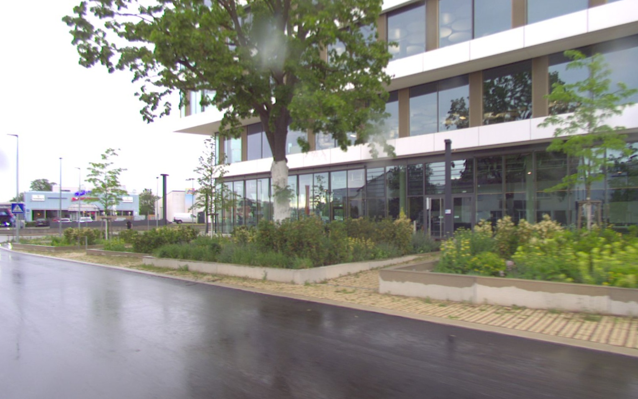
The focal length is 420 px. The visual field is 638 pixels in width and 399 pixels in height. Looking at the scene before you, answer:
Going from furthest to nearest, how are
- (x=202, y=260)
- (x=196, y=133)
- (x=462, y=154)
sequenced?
1. (x=196, y=133)
2. (x=462, y=154)
3. (x=202, y=260)

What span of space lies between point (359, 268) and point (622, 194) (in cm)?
1535

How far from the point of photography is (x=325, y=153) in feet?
99.3

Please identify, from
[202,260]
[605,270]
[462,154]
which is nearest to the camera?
[605,270]

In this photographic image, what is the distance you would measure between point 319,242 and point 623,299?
267 inches

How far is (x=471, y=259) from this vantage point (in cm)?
968

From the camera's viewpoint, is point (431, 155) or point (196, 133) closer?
point (431, 155)

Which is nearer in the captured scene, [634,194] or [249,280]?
[249,280]

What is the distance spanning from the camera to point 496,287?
684 cm

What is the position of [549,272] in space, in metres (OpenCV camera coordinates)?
(4.24, 1.29, 7.38)

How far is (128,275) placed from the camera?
13.0 metres

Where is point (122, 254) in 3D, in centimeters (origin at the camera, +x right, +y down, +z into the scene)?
(-886, 244, 1941)

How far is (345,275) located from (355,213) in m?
59.1

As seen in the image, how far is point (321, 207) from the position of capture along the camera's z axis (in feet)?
150

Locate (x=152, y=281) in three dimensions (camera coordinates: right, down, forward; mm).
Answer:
(-4500, 2159, 11575)

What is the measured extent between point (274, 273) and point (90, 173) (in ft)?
77.4

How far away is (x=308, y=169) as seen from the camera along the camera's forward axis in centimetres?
3187

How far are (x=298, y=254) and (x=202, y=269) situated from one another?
3141 millimetres

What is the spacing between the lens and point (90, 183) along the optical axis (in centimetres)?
2957

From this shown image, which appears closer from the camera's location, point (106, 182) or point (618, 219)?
point (618, 219)

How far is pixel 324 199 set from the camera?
45853mm

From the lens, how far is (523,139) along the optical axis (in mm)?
21039

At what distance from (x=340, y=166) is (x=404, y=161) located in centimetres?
525
